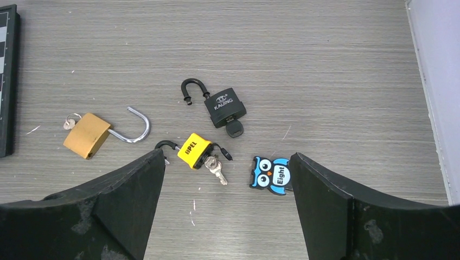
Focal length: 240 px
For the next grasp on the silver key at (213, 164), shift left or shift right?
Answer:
left
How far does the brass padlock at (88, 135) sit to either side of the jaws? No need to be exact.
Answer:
23cm left
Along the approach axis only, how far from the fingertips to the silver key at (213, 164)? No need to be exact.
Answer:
11cm
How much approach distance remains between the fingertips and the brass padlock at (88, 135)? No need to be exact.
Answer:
15cm
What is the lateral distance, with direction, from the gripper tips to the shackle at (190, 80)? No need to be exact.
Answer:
7cm left
